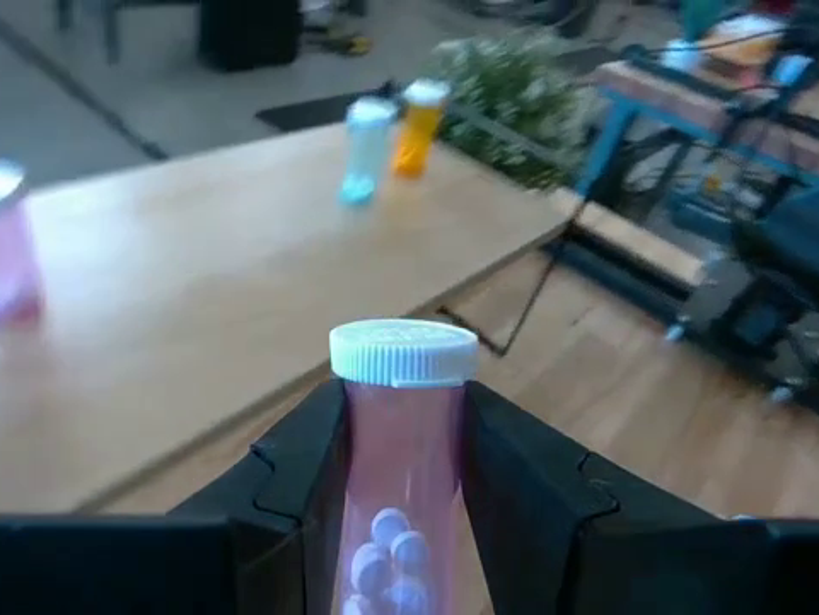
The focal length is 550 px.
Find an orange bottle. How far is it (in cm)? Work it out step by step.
Position in the image: (427, 93)
Edges: (404, 174), (429, 80)
Size in the image = sqrt((429 - 404)^2 + (174 - 80)^2) = 97 px
True size: about 6.8 cm
Depth = focal length * true size / size in the image = 550 * 6.8 / 97 = 38.6 cm
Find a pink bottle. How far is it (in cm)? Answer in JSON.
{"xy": [403, 361], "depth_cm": 10.2}
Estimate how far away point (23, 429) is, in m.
0.20
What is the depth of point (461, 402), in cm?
9.9
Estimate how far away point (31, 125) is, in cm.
234.7
